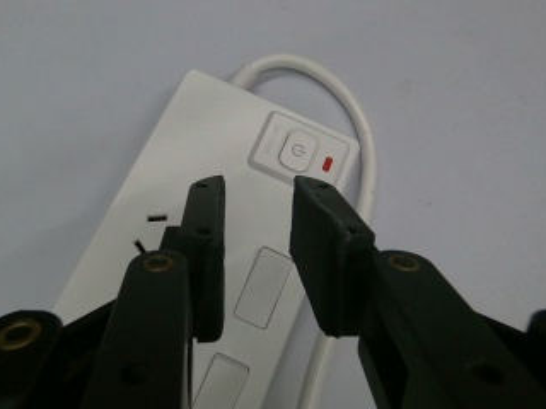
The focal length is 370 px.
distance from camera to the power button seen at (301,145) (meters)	0.16
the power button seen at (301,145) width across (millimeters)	13
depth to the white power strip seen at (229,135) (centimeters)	16
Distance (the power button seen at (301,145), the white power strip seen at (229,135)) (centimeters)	3
